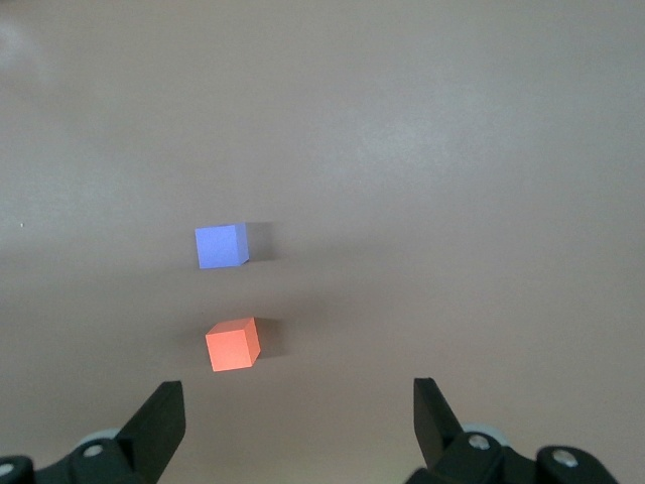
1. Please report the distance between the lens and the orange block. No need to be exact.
About 59cm.
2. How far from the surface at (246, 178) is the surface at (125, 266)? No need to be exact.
About 25cm.
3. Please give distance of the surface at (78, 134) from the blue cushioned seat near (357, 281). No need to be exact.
Blue cushioned seat not visible.
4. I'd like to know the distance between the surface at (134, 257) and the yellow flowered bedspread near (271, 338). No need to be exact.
No yellow flowered bedspread in this image.
